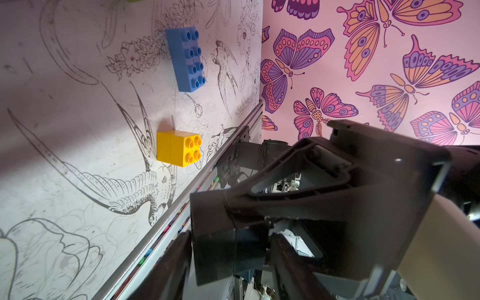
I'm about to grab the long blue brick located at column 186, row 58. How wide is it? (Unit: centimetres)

The breadth of the long blue brick located at column 186, row 58 is about 3.4 centimetres.

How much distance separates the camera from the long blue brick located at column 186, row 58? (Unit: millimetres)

The depth of the long blue brick located at column 186, row 58 is 190 millimetres.

